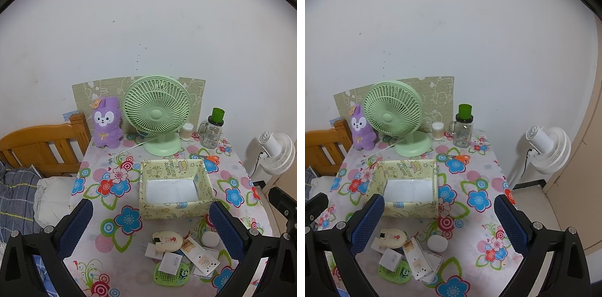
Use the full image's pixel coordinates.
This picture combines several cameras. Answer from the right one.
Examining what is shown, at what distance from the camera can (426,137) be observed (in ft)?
2.14

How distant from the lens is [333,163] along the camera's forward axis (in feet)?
2.39

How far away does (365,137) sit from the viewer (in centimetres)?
55.7

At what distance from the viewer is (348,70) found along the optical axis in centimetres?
43.1

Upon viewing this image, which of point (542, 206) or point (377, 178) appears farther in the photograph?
point (542, 206)

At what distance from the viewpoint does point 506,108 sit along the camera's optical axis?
0.70 meters

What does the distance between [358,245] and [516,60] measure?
767 mm

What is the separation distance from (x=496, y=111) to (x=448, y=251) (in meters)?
0.66

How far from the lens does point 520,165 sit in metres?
1.03

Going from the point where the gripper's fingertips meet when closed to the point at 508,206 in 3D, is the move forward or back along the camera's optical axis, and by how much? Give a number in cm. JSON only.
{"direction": "back", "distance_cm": 3.5}

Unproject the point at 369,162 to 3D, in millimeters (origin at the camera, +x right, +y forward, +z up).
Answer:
(-370, 536, -60)

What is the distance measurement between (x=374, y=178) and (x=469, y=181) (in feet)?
1.06

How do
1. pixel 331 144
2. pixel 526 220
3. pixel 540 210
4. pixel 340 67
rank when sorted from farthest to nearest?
pixel 540 210 → pixel 331 144 → pixel 340 67 → pixel 526 220

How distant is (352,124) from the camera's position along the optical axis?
533 mm

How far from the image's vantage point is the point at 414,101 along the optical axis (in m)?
0.40

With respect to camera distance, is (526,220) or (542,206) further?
(542,206)

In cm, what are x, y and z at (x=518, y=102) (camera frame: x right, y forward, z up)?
(36.0, 68.4, 25.3)

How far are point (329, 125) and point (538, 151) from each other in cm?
120.9

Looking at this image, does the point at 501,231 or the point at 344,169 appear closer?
the point at 501,231

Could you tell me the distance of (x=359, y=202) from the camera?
0.39 meters

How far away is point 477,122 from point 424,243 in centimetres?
61.3

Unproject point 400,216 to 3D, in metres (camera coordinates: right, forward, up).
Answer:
(-0.153, 0.361, -0.203)

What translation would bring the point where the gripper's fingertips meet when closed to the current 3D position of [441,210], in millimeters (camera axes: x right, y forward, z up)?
(-21, 276, -147)

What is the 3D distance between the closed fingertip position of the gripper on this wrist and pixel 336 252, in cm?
10.1

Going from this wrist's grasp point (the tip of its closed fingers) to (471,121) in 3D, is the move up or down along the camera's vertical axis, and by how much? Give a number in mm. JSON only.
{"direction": "up", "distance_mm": 151}

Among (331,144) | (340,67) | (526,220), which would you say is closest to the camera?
(526,220)

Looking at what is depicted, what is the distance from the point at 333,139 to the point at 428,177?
2.049 feet
